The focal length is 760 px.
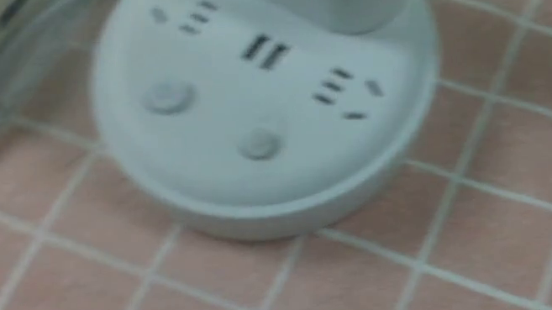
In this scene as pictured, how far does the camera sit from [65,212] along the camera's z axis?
12.08 inches

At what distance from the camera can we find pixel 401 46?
0.292m

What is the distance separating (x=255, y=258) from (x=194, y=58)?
80mm

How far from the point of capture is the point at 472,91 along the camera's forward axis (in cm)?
31.7

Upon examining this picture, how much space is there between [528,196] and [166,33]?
0.156 meters

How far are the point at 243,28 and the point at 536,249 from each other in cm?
14.3

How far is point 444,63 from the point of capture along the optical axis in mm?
324

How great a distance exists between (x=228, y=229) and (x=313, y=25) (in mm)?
86

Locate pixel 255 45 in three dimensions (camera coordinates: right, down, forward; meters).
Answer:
(-0.008, -0.042, 0.297)

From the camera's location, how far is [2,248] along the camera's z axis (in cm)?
30.4

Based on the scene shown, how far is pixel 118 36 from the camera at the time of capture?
307 mm

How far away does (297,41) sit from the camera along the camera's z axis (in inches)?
11.65

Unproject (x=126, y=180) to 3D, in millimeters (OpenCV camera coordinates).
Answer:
(-59, 10, 310)

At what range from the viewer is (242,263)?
0.295 m

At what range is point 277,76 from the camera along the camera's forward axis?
0.954ft

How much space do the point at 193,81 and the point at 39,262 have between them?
0.091 metres

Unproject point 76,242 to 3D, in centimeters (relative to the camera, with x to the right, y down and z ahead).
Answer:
(-7.6, 3.4, 30.2)

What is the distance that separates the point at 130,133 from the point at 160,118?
0.47 inches
